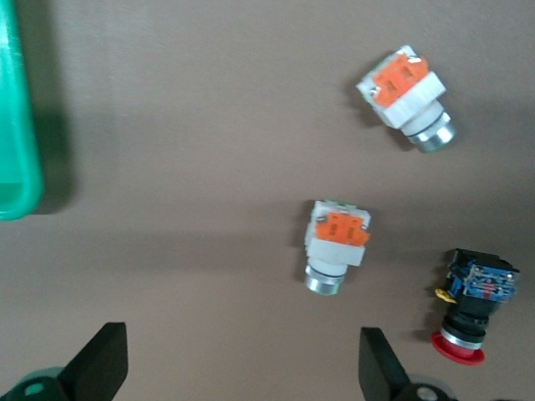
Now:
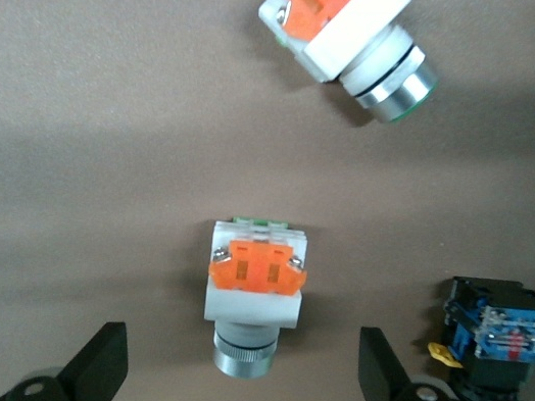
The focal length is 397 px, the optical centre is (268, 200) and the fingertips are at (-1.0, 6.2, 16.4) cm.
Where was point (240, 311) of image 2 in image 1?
[328, 253]
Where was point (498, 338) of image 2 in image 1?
[478, 284]
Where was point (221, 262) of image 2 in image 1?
[321, 224]
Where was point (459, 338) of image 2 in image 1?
[455, 285]
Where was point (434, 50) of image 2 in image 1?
[457, 109]
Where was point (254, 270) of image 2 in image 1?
[340, 230]
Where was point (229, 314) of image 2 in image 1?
[322, 254]
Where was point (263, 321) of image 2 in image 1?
[341, 260]
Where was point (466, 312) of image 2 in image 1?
[460, 269]
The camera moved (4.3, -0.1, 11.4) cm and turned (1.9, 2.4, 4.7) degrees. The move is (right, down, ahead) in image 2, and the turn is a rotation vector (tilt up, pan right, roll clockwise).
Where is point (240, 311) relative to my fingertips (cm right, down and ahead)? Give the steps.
Match in image 1: (328, 253)
Lens distortion: small
Without the rotation = (328, 253) rotated by (-1.9, -2.4, -4.7) degrees = (316, 262)
Disparity in x = 316 − 240 = 76 px
Pixels from centre = 316 − 268 = 48 px
Depth = (focal length × move right − pixels from centre × move ahead) ÷ disparity = (397 × 4.3 − 48 × 11.4) ÷ 76 = (1707.1 − 547.2) ÷ 76 = 1159.9 ÷ 76 = 15.3 cm
Right of the camera = (x − centre x) × depth ÷ focal length = (240 − 268) × 15.3 ÷ 397 = -1.1 cm
Down from the camera = (y − centre y) × depth ÷ focal length = (311 − 200) × 15.3 ÷ 397 = 4.3 cm
Offset = (right, down, depth) − fingertips = (-1.1, 4.3, 15.3) − (-1.0, 6.2, 16.4) = (-0.1, -1.9, -1.1) cm
Is that point where the fingertips would close? no
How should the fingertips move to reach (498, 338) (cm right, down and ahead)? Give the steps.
Match in image 1: (478, 284)
Lens distortion: small
Without the rotation = (478, 284) rotated by (-1.9, -2.4, -4.7) degrees = (465, 279)
Disparity in y = 279 − 338 = -59 px
Pixels from centre = 279 − 200 = 79 px
Depth = (focal length × move down − pixels from centre × move ahead) ÷ disparity = (397 × (-0.1) − 79 × 11.4) ÷ (-59) = (-39.7 − 900.6) ÷ (-59) = -940.3 ÷ (-59) = 15.9 cm
Right of the camera = (x − centre x) × depth ÷ focal length = (498 − 268) × 15.9 ÷ 397 = 9.2 cm
Down from the camera = (y − centre y) × depth ÷ focal length = (338 − 200) × 15.9 ÷ 397 = 5.5 cm
Offset = (right, down, depth) − fingertips = (9.2, 5.5, 15.9) − (-1.0, 6.2, 16.4) = (10.2, -0.7, -0.5) cm
Is that point where the fingertips would close? no
